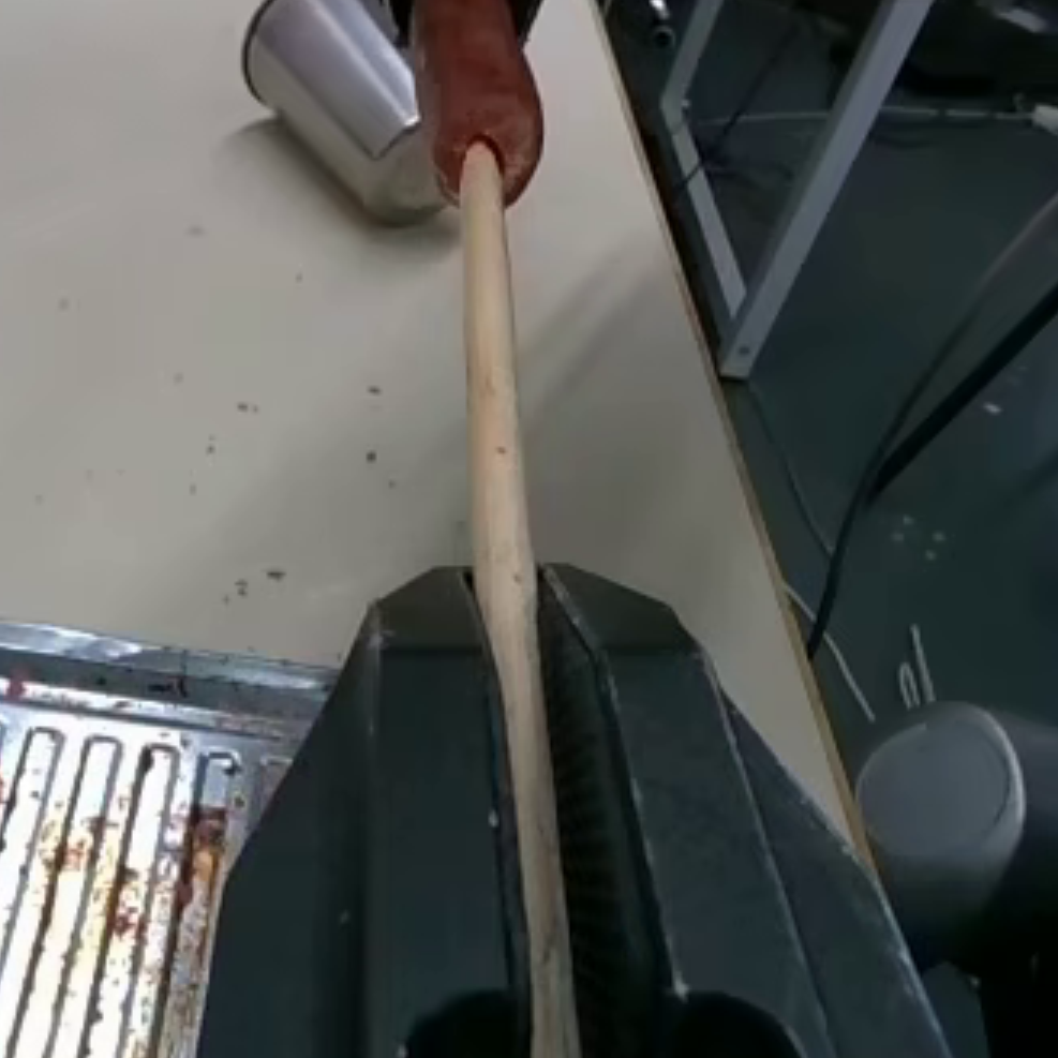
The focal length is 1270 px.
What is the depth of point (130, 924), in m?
0.23
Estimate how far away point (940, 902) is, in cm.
42.8
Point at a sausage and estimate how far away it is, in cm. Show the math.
Pixel: (477, 56)
Endpoints: (416, 73), (522, 46)
Size in pixels = sqrt((522 - 416)^2 + (73 - 46)^2) = 109 px
Real size: about 1.4 cm
Depth = focal length * real size / size in pixels = 1270 * 1.4 / 109 = 16.3 cm
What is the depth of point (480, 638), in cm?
8.0
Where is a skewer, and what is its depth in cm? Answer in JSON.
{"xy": [487, 393], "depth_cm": 10.9}
